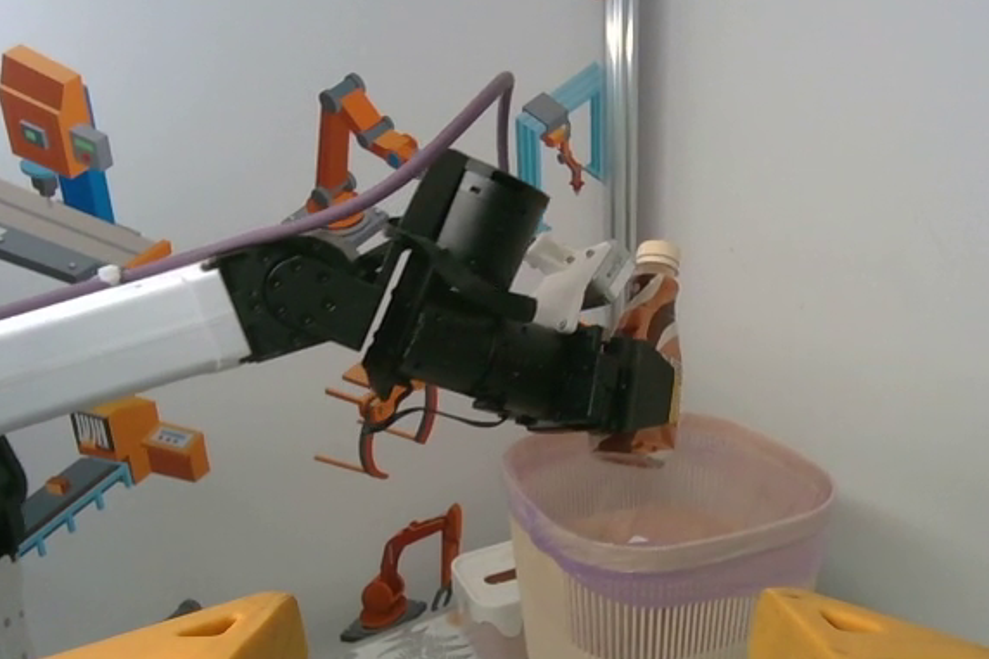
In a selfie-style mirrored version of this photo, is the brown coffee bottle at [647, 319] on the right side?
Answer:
No.
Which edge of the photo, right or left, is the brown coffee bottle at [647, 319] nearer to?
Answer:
Right.
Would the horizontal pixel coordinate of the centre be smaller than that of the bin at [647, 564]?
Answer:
Yes.
